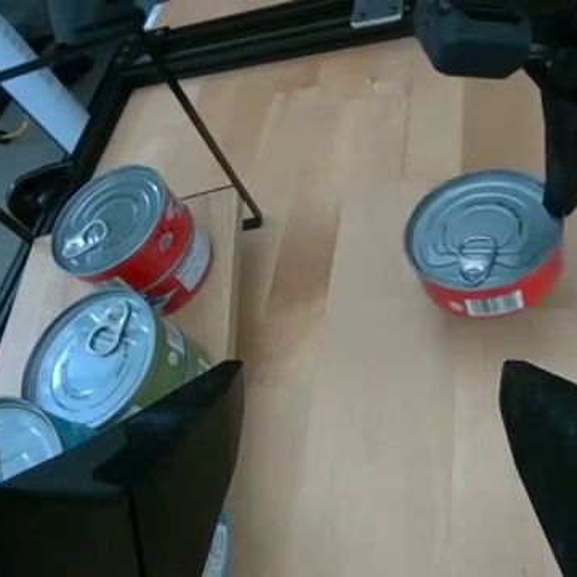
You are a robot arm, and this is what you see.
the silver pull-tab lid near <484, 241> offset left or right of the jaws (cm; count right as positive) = +7
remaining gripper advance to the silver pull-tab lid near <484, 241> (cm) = 18
